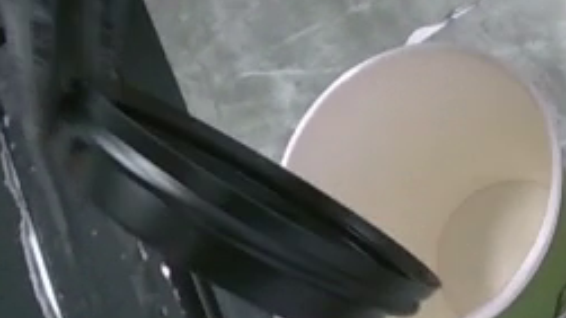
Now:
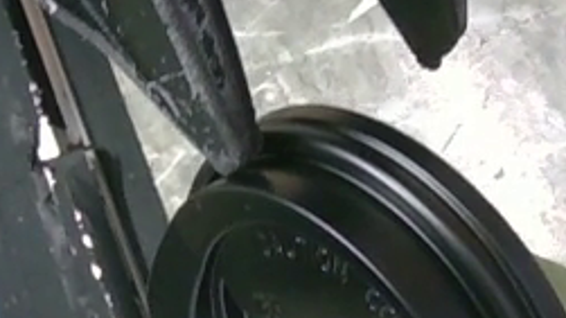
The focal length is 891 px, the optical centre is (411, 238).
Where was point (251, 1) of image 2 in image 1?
[312, 46]
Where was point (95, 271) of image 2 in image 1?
[165, 271]
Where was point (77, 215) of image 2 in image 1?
hidden
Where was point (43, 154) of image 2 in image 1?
hidden
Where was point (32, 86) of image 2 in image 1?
hidden
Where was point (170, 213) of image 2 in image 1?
hidden
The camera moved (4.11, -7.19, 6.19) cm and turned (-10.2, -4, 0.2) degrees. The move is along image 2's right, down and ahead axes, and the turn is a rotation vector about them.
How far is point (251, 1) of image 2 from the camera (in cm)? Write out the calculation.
Same point in image 1: (312, 46)
Lens distortion: small
Without the rotation = (312, 46) rotated by (10.2, 4, -0.2) degrees = (370, -127)
Shift in y = -127 - 1 = -128 px
Pixels from centre = -127 - 238 = -365 px
Depth = (focal length * move down - pixels from centre * move ahead) / shift = (891 * (-7.19) - (-365) * 6.19) / (-128) = (-6406.29 - (-2259.35)) / (-128) = -4146.94 / (-128) = 32.4 cm
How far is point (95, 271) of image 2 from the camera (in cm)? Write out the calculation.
Same point in image 1: (165, 271)
Lens distortion: small
Without the rotation = (165, 271) rotated by (10.2, 4, -0.2) degrees = (229, 113)
Shift in y = 113 - 271 = -158 px
Pixels from centre = 113 - 238 = -125 px
Depth = (focal length * move down - pixels from centre * move ahead) / shift = (891 * (-7.19) - (-125) * 6.19) / (-158) = (-6406.29 - (-773.75)) / (-158) = -5632.54 / (-158) = 35.6 cm
